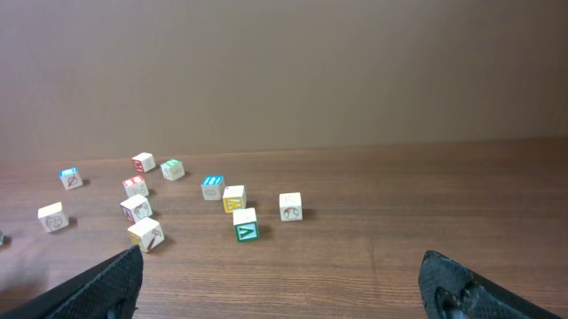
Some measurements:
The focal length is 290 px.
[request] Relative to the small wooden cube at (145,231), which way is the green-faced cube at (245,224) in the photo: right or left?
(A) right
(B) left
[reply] A
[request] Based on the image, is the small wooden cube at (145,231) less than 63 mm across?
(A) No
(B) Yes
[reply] B
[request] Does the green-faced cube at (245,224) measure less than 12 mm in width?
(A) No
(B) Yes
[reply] A
